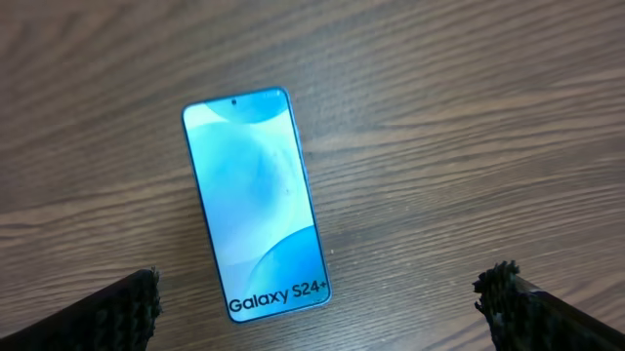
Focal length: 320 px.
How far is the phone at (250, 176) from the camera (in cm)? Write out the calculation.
Real span ~ 15.4 cm
Endpoints: (233, 95), (281, 312)
Apparent span = sqrt((281 - 233)**2 + (312 - 95)**2) = 222 px
Distance = focal length * real span / apparent span = 320 * 15.4 / 222 = 22.2 cm
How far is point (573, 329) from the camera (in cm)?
6.3
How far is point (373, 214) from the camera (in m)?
0.236
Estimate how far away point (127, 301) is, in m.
0.079
